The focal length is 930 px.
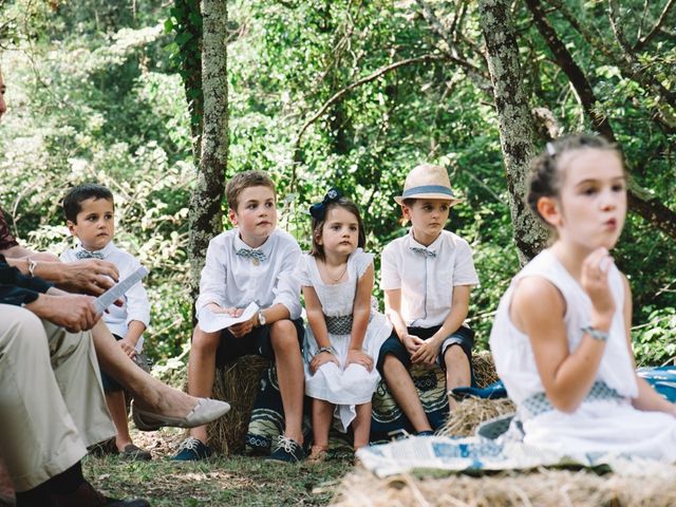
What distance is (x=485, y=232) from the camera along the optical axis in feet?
36.3

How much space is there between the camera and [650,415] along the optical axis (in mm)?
2326

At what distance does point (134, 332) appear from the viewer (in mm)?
4906

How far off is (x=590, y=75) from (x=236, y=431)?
290 inches

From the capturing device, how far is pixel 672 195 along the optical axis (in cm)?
862

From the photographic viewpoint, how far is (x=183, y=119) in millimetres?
10078

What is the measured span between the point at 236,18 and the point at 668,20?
5286mm

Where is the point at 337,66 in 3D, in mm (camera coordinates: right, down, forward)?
(-5, -1740, 8641)

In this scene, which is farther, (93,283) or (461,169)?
(461,169)

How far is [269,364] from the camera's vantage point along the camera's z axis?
4.81 metres

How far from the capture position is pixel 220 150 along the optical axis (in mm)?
5672

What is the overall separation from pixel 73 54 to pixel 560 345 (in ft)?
42.8

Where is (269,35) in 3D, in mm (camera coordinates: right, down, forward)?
(-658, -2105, 8984)

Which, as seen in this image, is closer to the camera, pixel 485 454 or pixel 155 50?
pixel 485 454

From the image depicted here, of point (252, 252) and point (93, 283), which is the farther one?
point (252, 252)

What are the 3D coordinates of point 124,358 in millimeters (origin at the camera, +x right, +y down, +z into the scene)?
(-876, 430, 3811)

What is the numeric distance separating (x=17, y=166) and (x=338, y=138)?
193 inches

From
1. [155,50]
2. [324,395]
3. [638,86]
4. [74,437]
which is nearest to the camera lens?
[74,437]

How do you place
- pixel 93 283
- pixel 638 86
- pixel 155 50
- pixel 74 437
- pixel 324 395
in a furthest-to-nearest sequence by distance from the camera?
1. pixel 155 50
2. pixel 638 86
3. pixel 324 395
4. pixel 93 283
5. pixel 74 437

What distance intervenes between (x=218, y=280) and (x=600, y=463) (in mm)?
2984

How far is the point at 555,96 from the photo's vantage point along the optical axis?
10.4 metres

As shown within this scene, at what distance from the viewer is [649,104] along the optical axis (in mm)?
5969

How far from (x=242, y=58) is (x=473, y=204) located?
3.34 metres
